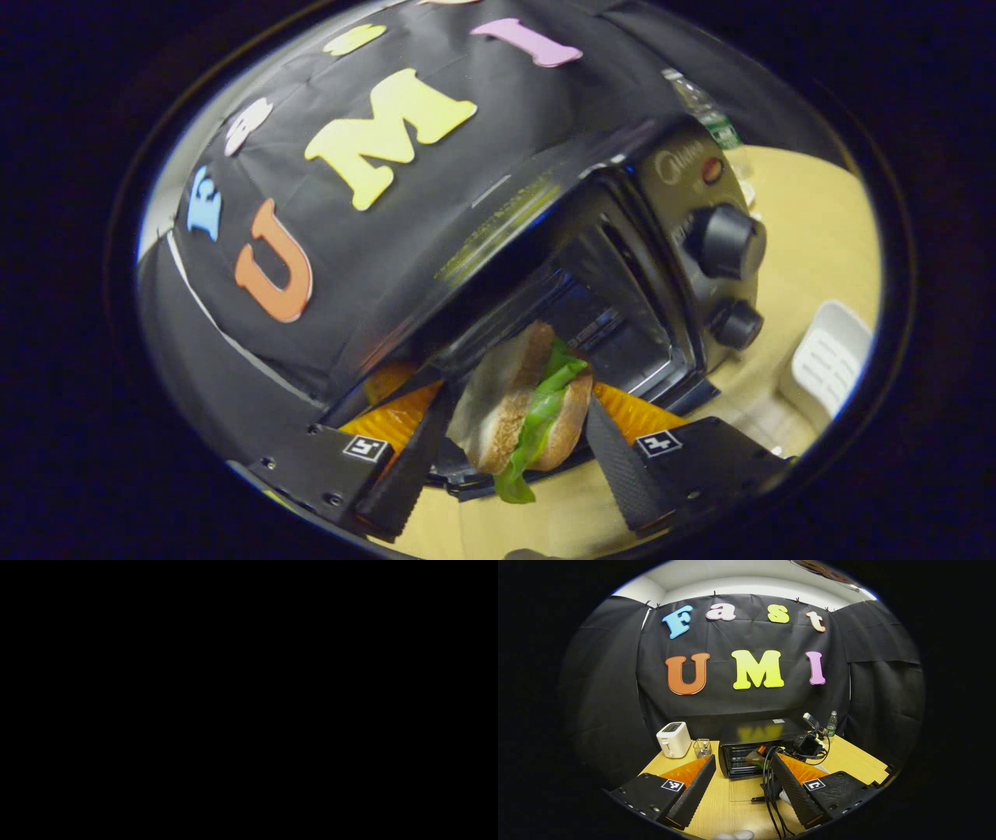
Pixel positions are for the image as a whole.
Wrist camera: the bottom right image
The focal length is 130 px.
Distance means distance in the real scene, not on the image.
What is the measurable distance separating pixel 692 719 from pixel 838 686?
111.6 centimetres

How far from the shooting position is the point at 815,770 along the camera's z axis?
8.9cm

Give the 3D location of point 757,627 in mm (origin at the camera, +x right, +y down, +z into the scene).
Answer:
(82, -583, 679)

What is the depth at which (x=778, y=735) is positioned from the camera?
394 millimetres

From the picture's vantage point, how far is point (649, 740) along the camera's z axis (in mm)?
672

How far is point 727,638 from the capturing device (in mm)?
673

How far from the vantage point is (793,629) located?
0.702m

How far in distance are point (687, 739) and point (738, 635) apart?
762 mm

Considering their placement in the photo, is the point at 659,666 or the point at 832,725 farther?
the point at 659,666

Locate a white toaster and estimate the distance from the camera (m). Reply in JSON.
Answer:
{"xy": [673, 739], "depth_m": 0.466}

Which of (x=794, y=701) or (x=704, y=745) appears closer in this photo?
(x=704, y=745)

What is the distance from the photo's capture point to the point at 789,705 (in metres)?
0.771

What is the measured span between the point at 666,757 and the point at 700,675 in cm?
56.4

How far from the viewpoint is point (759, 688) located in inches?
28.90

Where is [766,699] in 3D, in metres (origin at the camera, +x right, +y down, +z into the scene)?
(0.127, -0.026, 0.748)

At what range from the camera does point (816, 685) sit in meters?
0.763

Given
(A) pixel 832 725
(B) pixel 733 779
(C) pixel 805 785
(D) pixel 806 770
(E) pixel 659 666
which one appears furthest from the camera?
(E) pixel 659 666

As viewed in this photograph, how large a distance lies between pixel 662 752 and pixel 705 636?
827 millimetres
